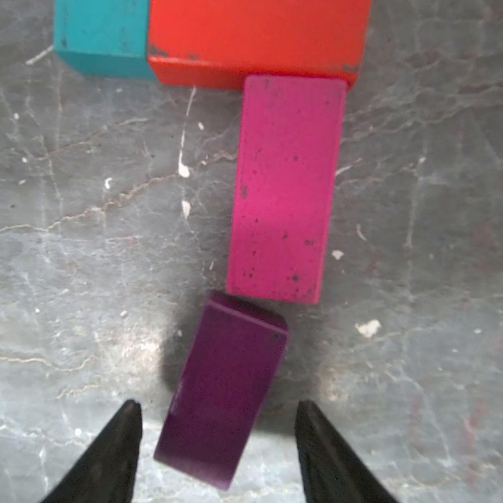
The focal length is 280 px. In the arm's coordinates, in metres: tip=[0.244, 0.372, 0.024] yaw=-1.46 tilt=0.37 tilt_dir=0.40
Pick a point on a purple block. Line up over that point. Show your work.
Purple block: pixel (223, 386)
Where the gripper would land: (224, 412)
Gap right in the picture ≈ -0.001 m
Gap up in the picture ≈ 0.008 m
Picture right, in the arm's axes = (cos(yaw), sin(yaw)) = (cos(-1.46), sin(-1.46)) = (0.111, -0.994)
Picture up, in the arm's axes = (-sin(yaw), cos(yaw)) = (0.994, 0.111)
Move = gap right × picture right + gap up × picture up = -0.001 × (0.111, -0.994) + 0.008 × (0.994, 0.111) = (0.008, 0.002) m
Goal = tip + move = (0.244, 0.372) + (0.008, 0.002) = (0.252, 0.374) m
Length of the move = √(0.008² + 0.002²) = 0.008 m
Lined up before moving (within 0.02 m)? 0.008 < 0.02, so yes
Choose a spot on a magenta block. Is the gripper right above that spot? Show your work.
Magenta block: pixel (283, 186)
Where the gripper would land: (224, 412)
Gap right in the picture ≈ 0.017 m
Gap up in the picture ≈ 0.070 m
Picture right, in the arm's axes = (cos(yaw), sin(yaw)) = (cos(-1.46), sin(-1.46)) = (0.111, -0.994)
Picture up, in the arm's axes = (-sin(yaw), cos(yaw)) = (0.994, 0.111)
Move = gap right × picture right + gap up × picture up = 0.017 × (0.111, -0.994) + 0.070 × (0.994, 0.111) = (0.071, -0.009) m
Goal = tip + move = (0.244, 0.372) + (0.071, -0.009) = (0.315, 0.363) m
Length of the move = √(0.071² + (-0.009)²) = 0.072 m
Lined up (within 0.02 m)? 0.072 ≥ 0.02, so no
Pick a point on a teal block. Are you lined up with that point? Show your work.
Teal block: pixel (99, 35)
Where the gripper would land: (224, 412)
Gap right in the picture ≈ -0.036 m
Gap up in the picture ≈ 0.109 m
Picture right, in the arm's axes = (cos(yaw), sin(yaw)) = (cos(-1.46), sin(-1.46)) = (0.111, -0.994)
Picture up, in the arm's axes = (-sin(yaw), cos(yaw)) = (0.994, 0.111)
Move = gap right × picture right + gap up × picture up = -0.036 × (0.111, -0.994) + 0.109 × (0.994, 0.111) = (0.104, 0.048) m
Goal = tip + move = (0.244, 0.372) + (0.104, 0.048) = (0.348, 0.420) m
Length of the move = √(0.104² + 0.048²) = 0.115 m
Lined up (within 0.02 m)? 0.115 ≥ 0.02, so no
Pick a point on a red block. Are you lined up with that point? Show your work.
Red block: pixel (257, 39)
Where the gripper would land: (224, 412)
Gap right in the picture ≈ 0.009 m
Gap up in the picture ≈ 0.105 m
Picture right, in the arm's axes = (cos(yaw), sin(yaw)) = (cos(-1.46), sin(-1.46)) = (0.111, -0.994)
Picture up, in the arm's axes = (-sin(yaw), cos(yaw)) = (0.994, 0.111)
Move = gap right × picture right + gap up × picture up = 0.009 × (0.111, -0.994) + 0.105 × (0.994, 0.111) = (0.105, 0.003) m
Goal = tip + move = (0.244, 0.372) + (0.105, 0.003) = (0.349, 0.375) m
Length of the move = √(0.105² + 0.003²) = 0.105 m
Lined up (within 0.02 m)? 0.105 ≥ 0.02, so no
